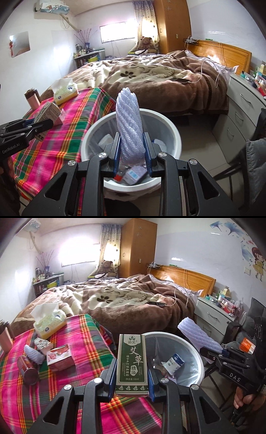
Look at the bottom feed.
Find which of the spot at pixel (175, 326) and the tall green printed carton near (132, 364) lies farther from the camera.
It would be the spot at pixel (175, 326).

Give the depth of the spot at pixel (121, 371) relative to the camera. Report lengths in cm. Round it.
It's roughly 9 cm from the lens.

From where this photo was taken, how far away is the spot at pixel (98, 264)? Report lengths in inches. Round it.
It's about 77 in away.

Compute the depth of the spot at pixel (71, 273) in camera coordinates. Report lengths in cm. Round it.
The camera is 189 cm from the spot at pixel (71, 273).

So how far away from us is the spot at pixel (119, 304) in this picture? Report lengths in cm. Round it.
About 73 cm.

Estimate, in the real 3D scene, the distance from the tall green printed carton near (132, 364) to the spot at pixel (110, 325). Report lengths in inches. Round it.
Around 19 in.

